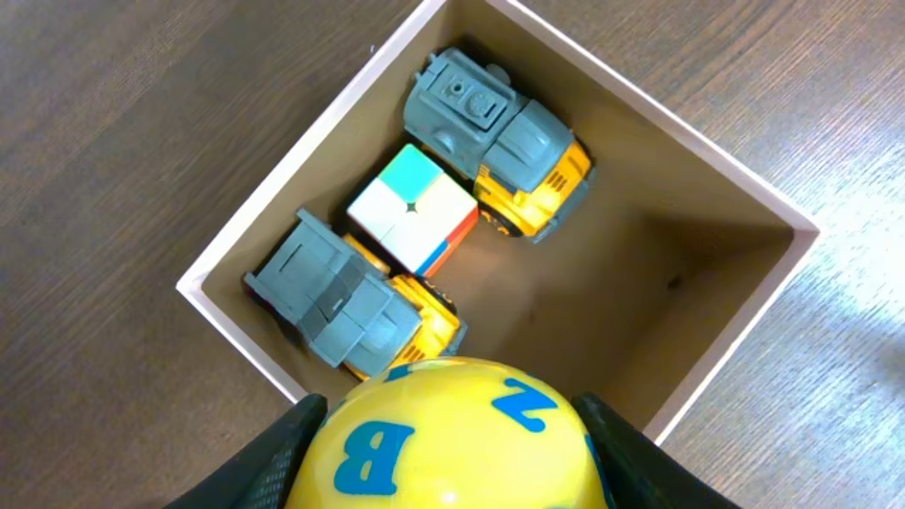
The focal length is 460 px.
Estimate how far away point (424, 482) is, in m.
0.064
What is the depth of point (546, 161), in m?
0.221
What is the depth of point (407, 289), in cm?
23.9
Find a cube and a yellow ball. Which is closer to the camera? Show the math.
Cube: at (413, 209), depth ≈ 24.0 cm
Yellow ball: at (454, 433), depth ≈ 6.8 cm
Compare the depths: 6.8 < 24.0
Answer: yellow ball
